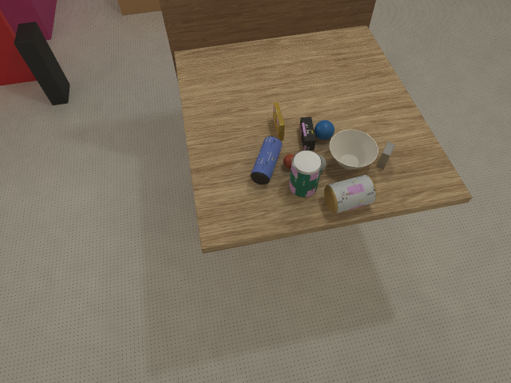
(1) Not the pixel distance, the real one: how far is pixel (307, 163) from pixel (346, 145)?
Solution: Approximately 19.9 centimetres
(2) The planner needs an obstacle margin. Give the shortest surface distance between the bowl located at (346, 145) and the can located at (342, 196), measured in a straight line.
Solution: Approximately 2.2 centimetres
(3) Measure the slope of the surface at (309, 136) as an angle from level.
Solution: Approximately 2°
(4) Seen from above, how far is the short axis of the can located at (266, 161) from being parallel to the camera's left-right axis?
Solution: Approximately 18°
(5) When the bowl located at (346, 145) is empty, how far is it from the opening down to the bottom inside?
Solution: Approximately 5.9 centimetres
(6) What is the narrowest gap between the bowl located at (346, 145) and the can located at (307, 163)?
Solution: Approximately 5.5 centimetres
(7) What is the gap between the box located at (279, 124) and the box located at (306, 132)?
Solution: Approximately 5.2 centimetres
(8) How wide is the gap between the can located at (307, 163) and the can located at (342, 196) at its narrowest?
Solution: Approximately 2.1 centimetres
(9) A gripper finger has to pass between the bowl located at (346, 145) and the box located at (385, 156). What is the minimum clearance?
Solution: Approximately 1.1 centimetres
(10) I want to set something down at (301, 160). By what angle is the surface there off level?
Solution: Approximately 0°
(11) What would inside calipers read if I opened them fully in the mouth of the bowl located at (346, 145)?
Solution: Approximately 12.4 centimetres
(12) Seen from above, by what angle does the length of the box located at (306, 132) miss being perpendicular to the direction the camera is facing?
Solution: Approximately 87°
